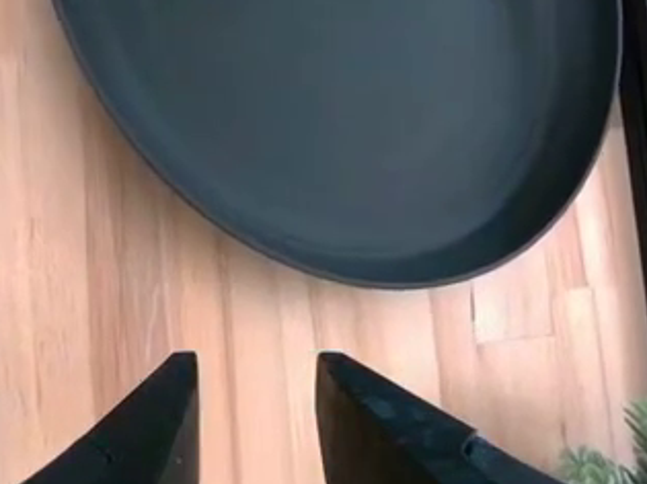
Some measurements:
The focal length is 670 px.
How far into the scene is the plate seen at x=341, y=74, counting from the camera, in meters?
Around 0.28 m.
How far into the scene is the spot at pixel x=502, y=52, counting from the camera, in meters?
Around 0.33 m.
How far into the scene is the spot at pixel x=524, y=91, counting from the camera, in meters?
Around 0.33 m.
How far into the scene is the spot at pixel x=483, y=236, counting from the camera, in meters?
Around 0.30 m.
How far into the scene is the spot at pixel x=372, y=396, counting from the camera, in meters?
Around 0.09 m.
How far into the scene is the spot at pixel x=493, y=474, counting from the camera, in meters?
Around 0.07 m.
